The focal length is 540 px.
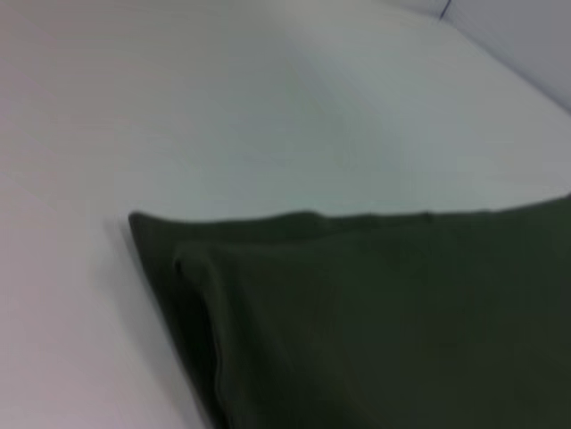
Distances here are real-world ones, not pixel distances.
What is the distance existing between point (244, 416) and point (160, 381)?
43 mm

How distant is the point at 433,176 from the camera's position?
21.57 inches

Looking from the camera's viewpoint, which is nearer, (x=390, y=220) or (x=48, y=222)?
(x=48, y=222)

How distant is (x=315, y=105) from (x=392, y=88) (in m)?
0.182

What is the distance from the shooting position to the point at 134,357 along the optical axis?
0.260 metres

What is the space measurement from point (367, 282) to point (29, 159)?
0.755ft

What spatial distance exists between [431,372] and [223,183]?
7.52 inches

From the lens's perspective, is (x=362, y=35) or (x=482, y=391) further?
(x=362, y=35)

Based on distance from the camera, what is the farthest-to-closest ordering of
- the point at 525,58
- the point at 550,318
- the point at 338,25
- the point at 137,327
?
the point at 525,58 > the point at 338,25 > the point at 550,318 > the point at 137,327

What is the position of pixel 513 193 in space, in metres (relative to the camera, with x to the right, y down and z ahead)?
(0.251, -0.026, 0.589)

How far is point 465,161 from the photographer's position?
2.009ft

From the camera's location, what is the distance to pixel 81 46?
0.482 metres

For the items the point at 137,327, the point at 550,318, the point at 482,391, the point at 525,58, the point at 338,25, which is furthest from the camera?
the point at 525,58

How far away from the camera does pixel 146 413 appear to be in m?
0.241

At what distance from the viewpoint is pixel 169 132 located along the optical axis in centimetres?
42.7

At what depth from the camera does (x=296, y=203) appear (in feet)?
1.364

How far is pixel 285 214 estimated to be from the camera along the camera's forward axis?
15.63 inches

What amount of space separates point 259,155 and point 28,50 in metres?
0.204

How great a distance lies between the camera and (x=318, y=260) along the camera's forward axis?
1.197 ft

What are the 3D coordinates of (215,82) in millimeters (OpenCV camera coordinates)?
(-62, -130, 528)

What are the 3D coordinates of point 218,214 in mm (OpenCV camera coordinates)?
(-42, -2, 369)

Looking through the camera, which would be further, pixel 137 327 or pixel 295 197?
pixel 295 197

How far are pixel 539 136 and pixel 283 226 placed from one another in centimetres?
56.3
